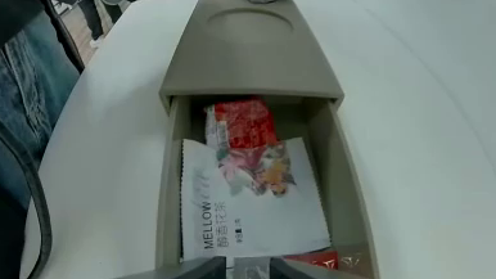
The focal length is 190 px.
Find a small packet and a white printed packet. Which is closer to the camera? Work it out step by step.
Small packet: at (243, 124), depth ≈ 15.2 cm
White printed packet: at (248, 201), depth ≈ 12.2 cm
Compare the depths: 12.2 < 15.2
Closer to the camera: white printed packet
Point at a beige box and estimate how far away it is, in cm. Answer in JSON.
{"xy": [213, 68], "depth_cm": 11.8}
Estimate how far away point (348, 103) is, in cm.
20.4
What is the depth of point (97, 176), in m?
0.149
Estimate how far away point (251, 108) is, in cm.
15.4
